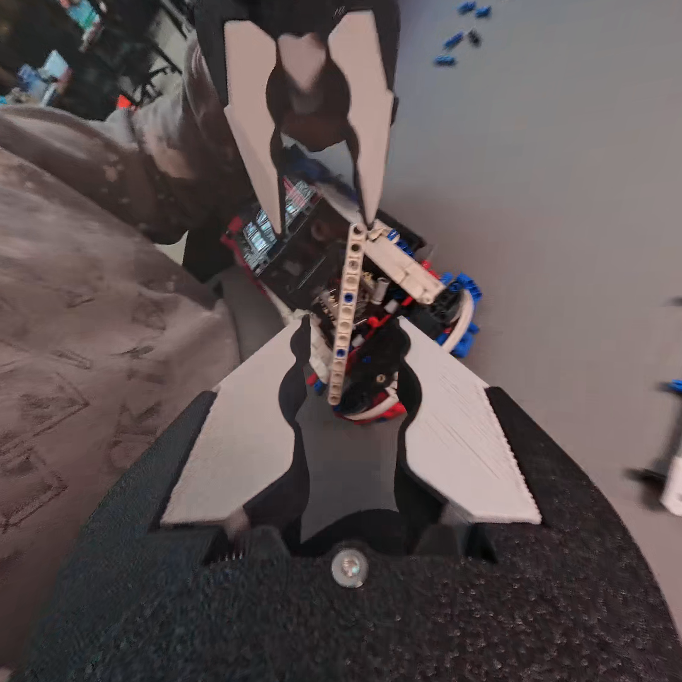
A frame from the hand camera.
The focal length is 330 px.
Operator: For the log: distance between the surface at (587, 287) and the surface at (142, 2)? (in metres) Reply in plain English.
Robot: Around 5.492m.
Operator: Find the distance between the surface at (286, 362) and the camera. (in metres) Reply in plain English.
Robot: The camera is 0.105m from the surface at (286, 362).
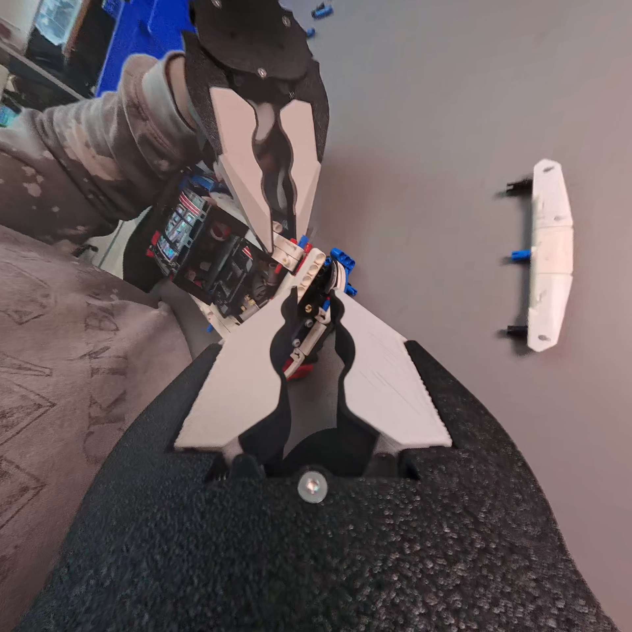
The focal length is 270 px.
Operator: For the log: distance between the surface at (142, 138) and the surface at (480, 375)? (in metres) Reply in plain English.
Robot: Around 0.341m.
Operator: Find the distance between the surface at (571, 204) and the camera. (in metres) Reply in plain English.
Robot: The camera is 0.135m from the surface at (571, 204).
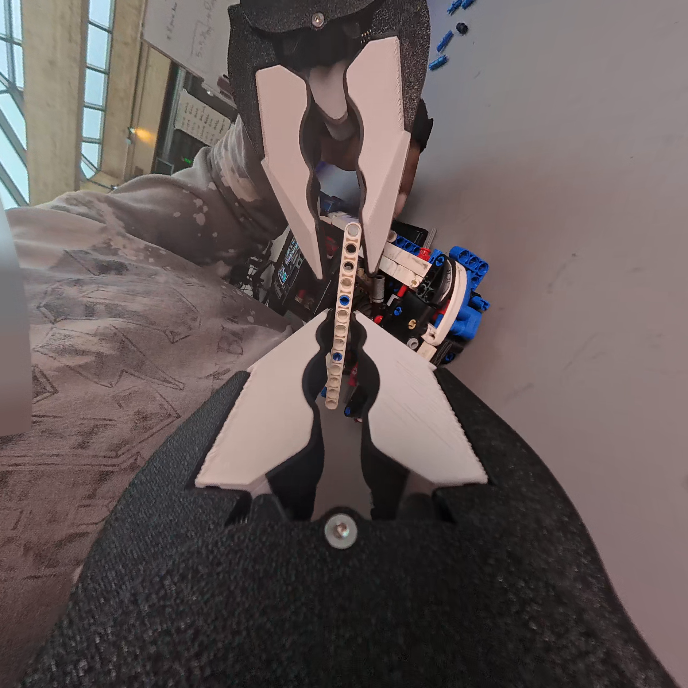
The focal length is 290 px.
Operator: For the log: distance between the surface at (182, 101) and the surface at (120, 76)? (in metres) Reply in plain English.
Robot: Around 4.329m.
Operator: Find the distance between the surface at (211, 100) and the camera. (in metres) Reply in plain English.
Robot: The camera is 1.989m from the surface at (211, 100).
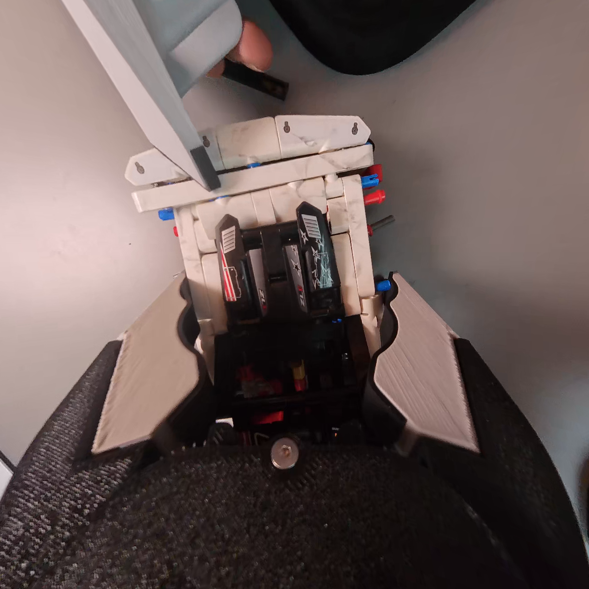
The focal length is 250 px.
Operator: For the log: distance between the surface at (321, 550) and the surface at (122, 434)? (in metres) Reply in plain English.
Robot: Around 0.049m.
Operator: Find the distance between the surface at (122, 434) and the camera. (in metres) Reply in plain English.
Robot: The camera is 0.058m from the surface at (122, 434).
